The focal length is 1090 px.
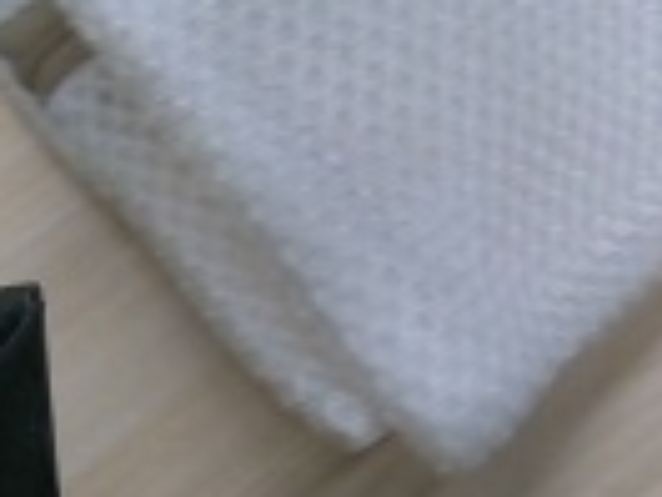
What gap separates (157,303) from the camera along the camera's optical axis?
0.551 ft

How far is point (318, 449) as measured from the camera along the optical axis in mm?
163

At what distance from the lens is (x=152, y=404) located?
163mm

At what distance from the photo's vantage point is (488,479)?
0.537 feet

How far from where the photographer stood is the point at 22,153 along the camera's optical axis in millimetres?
173

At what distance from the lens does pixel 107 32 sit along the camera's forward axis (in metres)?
0.174

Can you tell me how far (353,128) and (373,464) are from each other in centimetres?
5.2

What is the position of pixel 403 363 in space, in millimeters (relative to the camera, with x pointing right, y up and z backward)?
(11, -17, -161)

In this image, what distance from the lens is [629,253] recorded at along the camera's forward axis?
17.2cm

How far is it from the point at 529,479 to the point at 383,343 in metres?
0.031

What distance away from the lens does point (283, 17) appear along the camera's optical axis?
176 mm

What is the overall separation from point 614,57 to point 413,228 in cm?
4.6

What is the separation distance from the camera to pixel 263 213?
171mm

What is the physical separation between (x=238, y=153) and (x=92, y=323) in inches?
1.36

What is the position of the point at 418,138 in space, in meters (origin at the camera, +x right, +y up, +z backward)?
(0.014, 0.017, -0.174)

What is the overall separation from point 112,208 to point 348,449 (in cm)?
5.2

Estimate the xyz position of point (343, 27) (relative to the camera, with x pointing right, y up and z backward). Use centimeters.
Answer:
(0.2, 3.5, -17.7)

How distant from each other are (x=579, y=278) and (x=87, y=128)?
0.081 m
